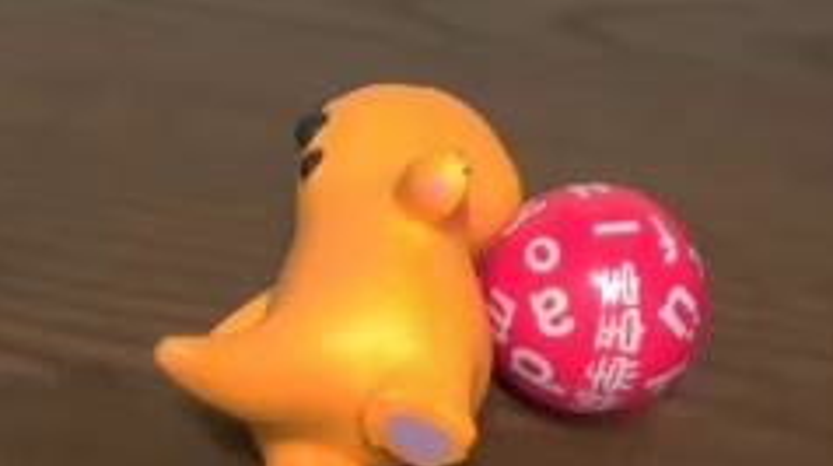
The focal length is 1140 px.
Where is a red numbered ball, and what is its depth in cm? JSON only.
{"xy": [596, 278], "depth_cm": 29.1}
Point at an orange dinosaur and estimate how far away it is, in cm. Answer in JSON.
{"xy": [344, 362], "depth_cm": 25.3}
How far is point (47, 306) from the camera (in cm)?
33.7
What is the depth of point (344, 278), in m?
0.268
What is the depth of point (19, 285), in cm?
34.3
